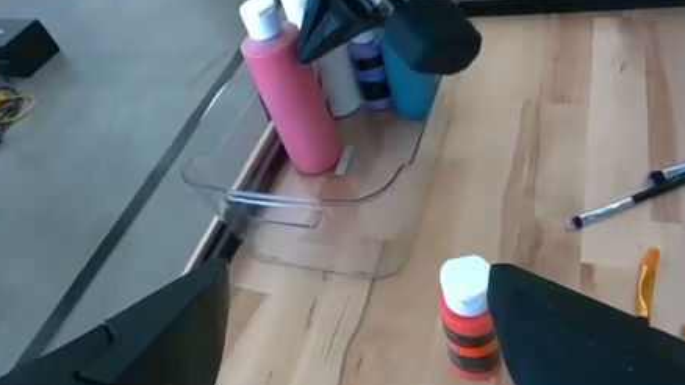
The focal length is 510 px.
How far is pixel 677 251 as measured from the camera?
35.6cm

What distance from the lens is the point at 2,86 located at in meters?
2.75

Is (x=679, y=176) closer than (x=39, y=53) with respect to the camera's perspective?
Yes

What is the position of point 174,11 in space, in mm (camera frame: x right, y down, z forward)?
(-985, -1055, 2903)

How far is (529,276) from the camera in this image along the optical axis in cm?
9.9

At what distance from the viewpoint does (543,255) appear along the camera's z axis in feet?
1.24

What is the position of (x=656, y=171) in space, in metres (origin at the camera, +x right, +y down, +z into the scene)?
(0.237, -0.016, 0.396)

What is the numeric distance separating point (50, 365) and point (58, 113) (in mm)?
2787

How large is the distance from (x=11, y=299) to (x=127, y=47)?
1.58m

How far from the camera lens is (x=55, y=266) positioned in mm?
1739

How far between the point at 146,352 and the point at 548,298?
2.56 inches

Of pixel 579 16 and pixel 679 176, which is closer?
pixel 679 176

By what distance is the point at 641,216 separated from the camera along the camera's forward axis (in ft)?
1.24

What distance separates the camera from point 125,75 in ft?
8.32

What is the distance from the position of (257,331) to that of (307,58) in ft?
0.70

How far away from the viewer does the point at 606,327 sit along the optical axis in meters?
0.08

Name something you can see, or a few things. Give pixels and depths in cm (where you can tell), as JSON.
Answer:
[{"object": "clear tray", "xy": [313, 240]}, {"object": "small red bottle", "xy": [466, 318], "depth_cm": 27.8}, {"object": "blue bottle", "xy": [412, 77]}, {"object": "pink bottle", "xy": [296, 99], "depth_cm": 41.9}]

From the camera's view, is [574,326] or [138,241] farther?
[138,241]
